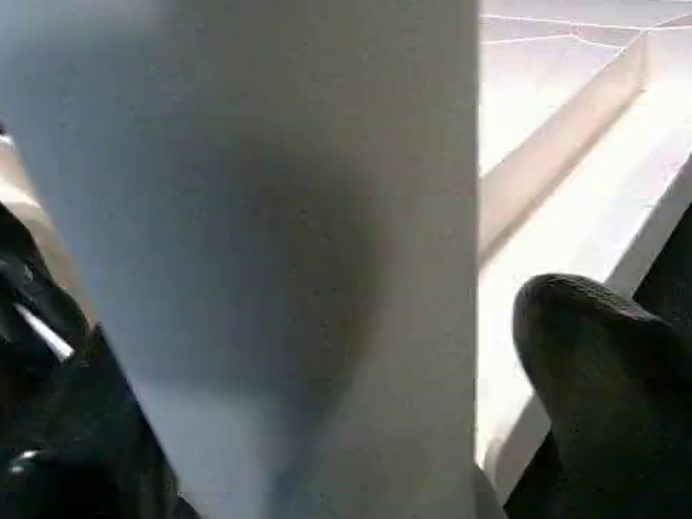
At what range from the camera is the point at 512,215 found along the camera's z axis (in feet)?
0.73

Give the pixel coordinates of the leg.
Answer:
[301,186]

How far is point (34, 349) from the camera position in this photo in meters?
0.18

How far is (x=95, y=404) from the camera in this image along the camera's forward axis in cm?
6.5

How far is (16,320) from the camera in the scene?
177 millimetres

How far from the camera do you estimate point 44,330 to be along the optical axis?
0.584ft

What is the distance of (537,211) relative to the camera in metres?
0.23

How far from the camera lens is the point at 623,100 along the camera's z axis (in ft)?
0.95

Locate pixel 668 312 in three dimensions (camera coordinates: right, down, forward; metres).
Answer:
(0.105, 0.017, 0.185)

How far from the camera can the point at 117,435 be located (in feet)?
0.21

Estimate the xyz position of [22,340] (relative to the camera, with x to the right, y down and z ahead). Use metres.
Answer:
(-0.103, 0.026, 0.176)
